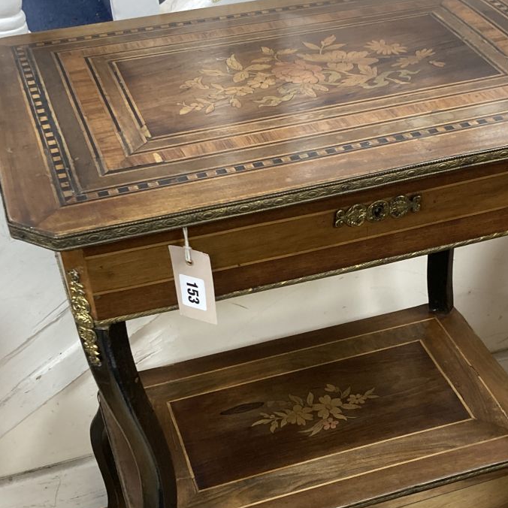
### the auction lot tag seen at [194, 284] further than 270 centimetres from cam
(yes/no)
No

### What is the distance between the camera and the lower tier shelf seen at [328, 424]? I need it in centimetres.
156 centimetres

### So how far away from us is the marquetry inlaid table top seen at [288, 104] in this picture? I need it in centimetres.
130 centimetres

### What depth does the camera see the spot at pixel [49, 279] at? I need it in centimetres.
163 centimetres

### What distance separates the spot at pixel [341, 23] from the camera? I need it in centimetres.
144 centimetres

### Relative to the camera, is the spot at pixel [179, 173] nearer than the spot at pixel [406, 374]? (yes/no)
Yes

